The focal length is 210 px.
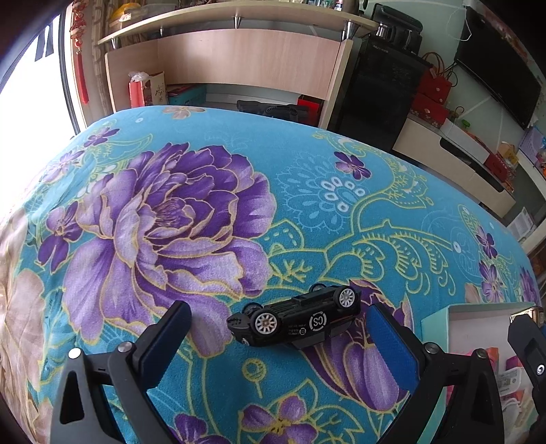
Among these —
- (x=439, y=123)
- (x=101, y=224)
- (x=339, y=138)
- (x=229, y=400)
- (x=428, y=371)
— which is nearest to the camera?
(x=428, y=371)

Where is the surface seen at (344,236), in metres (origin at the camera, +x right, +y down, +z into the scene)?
(0.053, -0.004, 0.160)

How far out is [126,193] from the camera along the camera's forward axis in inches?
6.07

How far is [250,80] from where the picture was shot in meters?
1.00

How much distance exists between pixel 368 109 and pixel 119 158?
43.65 inches

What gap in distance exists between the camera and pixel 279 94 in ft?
3.82

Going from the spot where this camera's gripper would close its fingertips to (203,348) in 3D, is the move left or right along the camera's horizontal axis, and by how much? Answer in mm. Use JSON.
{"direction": "left", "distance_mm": 41}

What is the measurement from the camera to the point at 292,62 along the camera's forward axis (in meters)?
0.86

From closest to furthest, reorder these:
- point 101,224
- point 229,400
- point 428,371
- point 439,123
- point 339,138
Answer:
point 428,371 → point 229,400 → point 101,224 → point 339,138 → point 439,123

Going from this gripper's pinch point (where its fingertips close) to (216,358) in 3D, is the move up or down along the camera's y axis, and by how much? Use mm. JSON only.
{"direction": "down", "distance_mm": 30}

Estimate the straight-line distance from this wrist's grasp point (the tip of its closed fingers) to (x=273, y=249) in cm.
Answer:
3.2

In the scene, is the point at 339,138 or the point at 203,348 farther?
the point at 339,138

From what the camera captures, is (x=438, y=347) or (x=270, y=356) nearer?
(x=438, y=347)

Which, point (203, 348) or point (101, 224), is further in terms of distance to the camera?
point (101, 224)

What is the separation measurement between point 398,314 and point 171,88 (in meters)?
1.62

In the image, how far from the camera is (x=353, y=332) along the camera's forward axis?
12.1 cm

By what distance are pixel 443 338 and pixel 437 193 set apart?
21.3 centimetres

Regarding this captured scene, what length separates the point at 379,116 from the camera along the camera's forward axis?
2.827 ft

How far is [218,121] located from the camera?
243 mm

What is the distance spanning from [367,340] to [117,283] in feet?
0.57

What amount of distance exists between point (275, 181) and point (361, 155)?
0.409ft

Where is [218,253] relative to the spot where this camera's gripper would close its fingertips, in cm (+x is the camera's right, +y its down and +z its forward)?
(-4.0, -2.6, 0.8)

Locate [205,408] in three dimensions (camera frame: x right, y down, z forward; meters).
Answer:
(-0.038, 0.090, 0.081)

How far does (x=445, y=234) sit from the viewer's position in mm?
183

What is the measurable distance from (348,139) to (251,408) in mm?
304

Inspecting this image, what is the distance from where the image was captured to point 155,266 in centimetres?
12.4

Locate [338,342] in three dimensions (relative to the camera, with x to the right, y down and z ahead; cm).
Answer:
(3.8, 6.3, 11.7)
